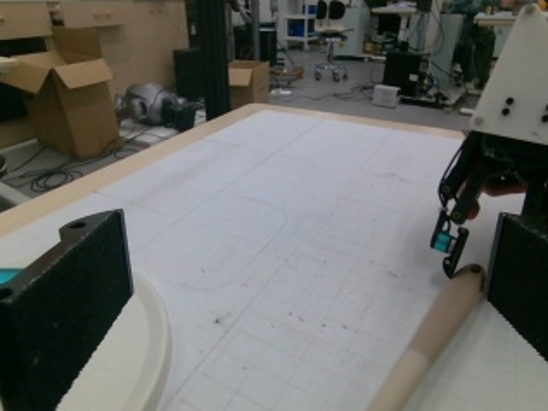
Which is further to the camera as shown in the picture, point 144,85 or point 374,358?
point 144,85

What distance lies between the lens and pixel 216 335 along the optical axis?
0.251 meters

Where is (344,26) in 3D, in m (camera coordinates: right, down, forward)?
(0.764, -1.935, 4.033)

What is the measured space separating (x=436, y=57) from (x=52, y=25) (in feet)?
9.517

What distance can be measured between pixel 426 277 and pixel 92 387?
0.250 meters

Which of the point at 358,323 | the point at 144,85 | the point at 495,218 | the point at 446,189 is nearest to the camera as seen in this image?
the point at 358,323

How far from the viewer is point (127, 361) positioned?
0.219 m

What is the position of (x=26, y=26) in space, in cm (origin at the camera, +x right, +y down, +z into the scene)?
(-140.6, -101.8, 208.2)

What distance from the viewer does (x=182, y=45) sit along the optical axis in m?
3.163

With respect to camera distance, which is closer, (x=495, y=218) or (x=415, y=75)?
(x=495, y=218)

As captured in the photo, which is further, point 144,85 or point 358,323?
point 144,85

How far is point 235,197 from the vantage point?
42.3 cm

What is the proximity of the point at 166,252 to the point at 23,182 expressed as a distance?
1945 millimetres

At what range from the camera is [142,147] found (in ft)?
7.423

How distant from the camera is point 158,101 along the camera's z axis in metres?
2.453

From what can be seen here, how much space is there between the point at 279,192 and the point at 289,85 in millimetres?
3282

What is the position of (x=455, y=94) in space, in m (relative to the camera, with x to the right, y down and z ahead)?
(1.475, -0.908, 3.049)

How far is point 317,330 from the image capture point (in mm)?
256

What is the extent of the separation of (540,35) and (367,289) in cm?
20.2

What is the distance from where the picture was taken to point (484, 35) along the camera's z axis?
10.440 feet

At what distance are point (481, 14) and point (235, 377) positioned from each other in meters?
3.591

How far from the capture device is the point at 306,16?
3.989 m

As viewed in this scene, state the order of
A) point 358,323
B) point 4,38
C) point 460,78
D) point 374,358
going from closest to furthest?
point 374,358
point 358,323
point 4,38
point 460,78
